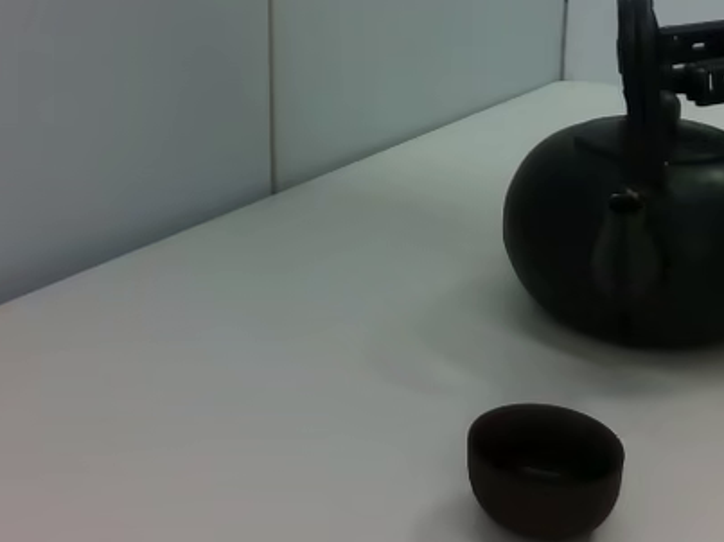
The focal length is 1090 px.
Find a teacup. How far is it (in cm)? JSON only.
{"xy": [547, 467], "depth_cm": 39.0}
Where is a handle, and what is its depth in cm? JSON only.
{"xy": [633, 51], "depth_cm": 48.0}
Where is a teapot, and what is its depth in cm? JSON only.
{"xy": [651, 239], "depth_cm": 45.5}
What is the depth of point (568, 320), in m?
0.499
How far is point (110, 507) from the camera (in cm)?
38.3
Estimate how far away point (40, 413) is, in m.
0.444
